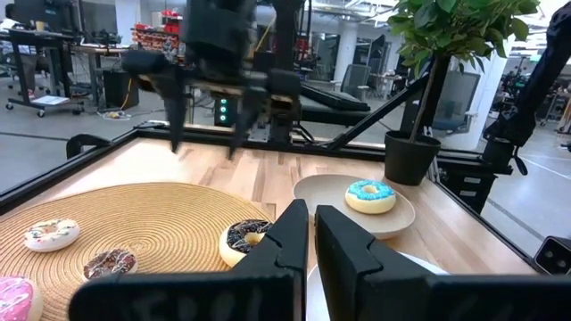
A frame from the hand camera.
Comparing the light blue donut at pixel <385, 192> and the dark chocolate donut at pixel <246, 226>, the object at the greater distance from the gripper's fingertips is the light blue donut.
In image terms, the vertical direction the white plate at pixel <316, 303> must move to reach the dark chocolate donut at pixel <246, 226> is up.
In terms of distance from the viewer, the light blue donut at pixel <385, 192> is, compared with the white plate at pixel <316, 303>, farther.
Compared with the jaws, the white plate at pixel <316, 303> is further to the right in the image.
